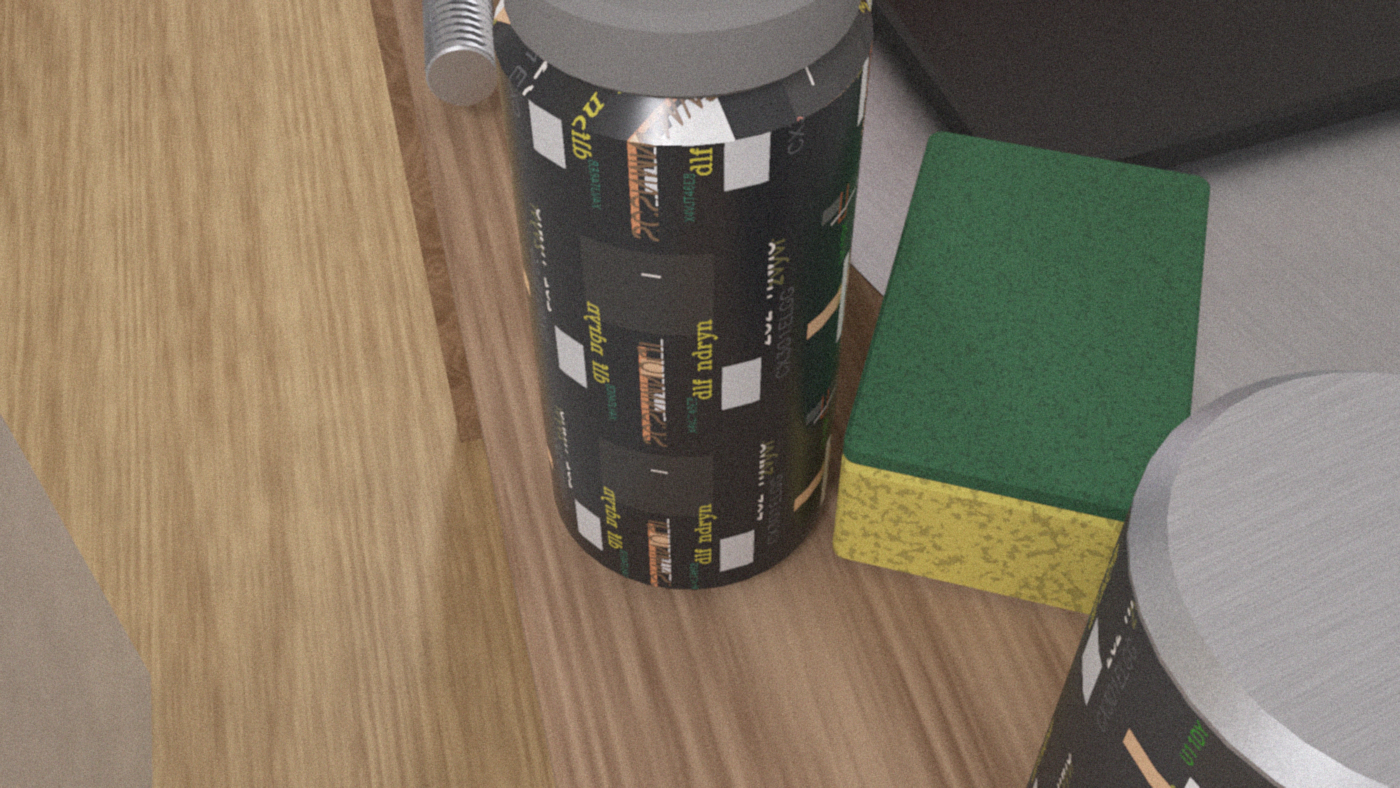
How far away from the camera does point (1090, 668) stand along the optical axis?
0.687 feet

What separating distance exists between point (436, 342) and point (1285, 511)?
3.631ft

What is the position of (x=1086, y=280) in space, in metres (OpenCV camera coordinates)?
(0.083, -0.024, 0.316)

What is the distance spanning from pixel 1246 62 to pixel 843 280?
8.14 inches

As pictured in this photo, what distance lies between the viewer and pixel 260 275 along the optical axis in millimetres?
1308

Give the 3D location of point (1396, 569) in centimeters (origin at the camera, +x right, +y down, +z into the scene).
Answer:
(8.8, 2.2, 18.5)

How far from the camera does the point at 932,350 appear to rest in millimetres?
303

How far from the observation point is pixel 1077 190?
13.18 inches

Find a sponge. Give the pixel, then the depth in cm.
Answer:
(1022, 367), 30.0 cm

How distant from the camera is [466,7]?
0.40 metres

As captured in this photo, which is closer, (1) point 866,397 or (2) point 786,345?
(2) point 786,345

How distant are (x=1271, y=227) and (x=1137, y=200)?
0.238ft

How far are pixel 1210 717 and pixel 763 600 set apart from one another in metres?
0.14

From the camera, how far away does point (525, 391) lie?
1.147 feet

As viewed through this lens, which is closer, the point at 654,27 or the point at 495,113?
the point at 654,27

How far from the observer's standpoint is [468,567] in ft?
3.62

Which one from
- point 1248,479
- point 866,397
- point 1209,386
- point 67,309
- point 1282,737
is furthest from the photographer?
point 67,309

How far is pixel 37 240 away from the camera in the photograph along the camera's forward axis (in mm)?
1338
